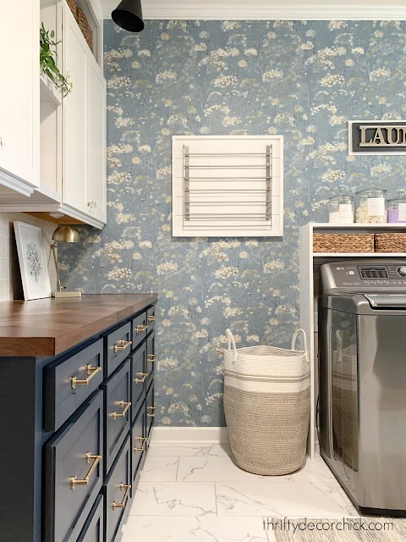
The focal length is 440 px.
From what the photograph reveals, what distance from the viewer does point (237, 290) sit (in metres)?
2.87

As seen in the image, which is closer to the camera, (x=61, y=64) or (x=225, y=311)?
(x=61, y=64)

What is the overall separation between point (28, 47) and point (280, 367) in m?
1.84

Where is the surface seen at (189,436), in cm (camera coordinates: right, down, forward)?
(-8, 106, 285)

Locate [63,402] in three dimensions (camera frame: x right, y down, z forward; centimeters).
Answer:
(-29, 27, 92)

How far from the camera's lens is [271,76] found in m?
2.88

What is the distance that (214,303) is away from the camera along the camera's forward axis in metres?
2.87

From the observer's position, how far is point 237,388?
244cm

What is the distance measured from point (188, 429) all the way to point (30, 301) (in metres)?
1.35

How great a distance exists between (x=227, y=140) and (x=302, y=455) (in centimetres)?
194

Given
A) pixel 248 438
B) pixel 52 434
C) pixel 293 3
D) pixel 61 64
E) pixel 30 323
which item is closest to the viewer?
pixel 52 434

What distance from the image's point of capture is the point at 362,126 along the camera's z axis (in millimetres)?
2881

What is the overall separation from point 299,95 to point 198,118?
68cm

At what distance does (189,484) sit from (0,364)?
1.76m

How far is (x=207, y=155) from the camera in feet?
9.45

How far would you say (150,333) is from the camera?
8.44 ft

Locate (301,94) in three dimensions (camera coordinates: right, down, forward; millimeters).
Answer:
(643, -1152, 2895)

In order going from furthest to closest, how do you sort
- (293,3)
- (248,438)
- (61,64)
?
(293,3)
(248,438)
(61,64)

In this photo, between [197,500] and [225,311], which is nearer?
[197,500]

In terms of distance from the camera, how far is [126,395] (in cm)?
174

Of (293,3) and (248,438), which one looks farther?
(293,3)

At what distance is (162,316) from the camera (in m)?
2.87

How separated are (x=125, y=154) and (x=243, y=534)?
223cm
